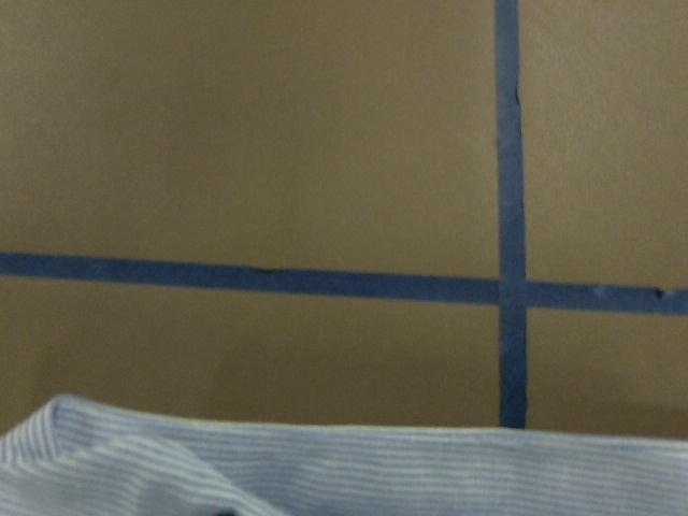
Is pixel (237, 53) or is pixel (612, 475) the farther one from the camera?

Pixel (237, 53).

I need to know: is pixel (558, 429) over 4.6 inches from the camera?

Yes.

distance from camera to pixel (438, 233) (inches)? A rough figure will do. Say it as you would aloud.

Eight inches.

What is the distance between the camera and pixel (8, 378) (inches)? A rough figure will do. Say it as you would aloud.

Eight inches.

